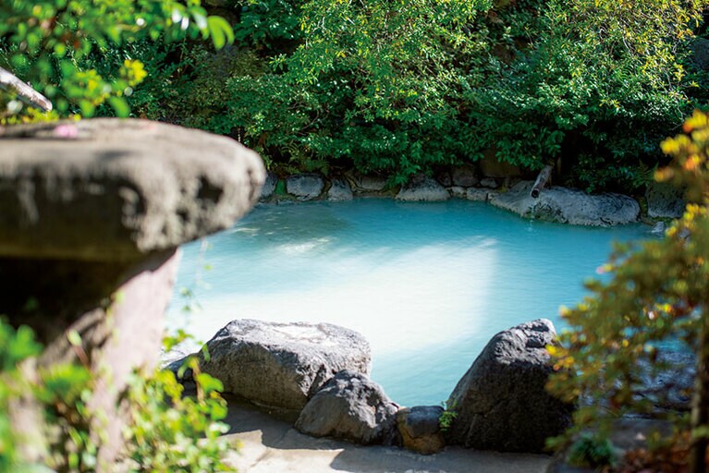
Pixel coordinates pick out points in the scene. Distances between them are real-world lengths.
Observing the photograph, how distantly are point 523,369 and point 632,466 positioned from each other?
1.80 meters

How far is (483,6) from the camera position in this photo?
9.84 m

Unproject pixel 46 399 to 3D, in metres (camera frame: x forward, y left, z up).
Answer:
(1.33, 0.58, -0.31)

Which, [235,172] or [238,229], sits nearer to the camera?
[235,172]

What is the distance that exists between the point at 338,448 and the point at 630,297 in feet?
8.11

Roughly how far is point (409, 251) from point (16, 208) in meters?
7.62

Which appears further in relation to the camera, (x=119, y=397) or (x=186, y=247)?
(x=186, y=247)

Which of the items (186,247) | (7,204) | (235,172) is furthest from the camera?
(186,247)

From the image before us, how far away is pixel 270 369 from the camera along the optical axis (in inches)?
179

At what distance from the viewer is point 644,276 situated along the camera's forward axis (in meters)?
2.00

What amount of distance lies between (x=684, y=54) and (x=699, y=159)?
28.4ft

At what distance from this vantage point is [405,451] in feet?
13.5

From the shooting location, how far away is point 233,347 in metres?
4.66

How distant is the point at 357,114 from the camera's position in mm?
10789

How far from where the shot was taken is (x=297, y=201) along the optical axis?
10.8m

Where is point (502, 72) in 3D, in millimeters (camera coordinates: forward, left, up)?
(10719, -2234, 2479)

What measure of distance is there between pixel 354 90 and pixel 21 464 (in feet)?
34.0

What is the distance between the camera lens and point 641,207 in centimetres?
995

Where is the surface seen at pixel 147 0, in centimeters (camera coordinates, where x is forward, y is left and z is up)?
(239, 70, 80)

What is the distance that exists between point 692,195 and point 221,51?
10554mm

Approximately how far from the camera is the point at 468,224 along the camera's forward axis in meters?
9.89

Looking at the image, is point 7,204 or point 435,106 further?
point 435,106

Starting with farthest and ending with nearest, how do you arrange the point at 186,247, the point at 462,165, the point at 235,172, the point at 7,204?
the point at 462,165 → the point at 186,247 → the point at 235,172 → the point at 7,204
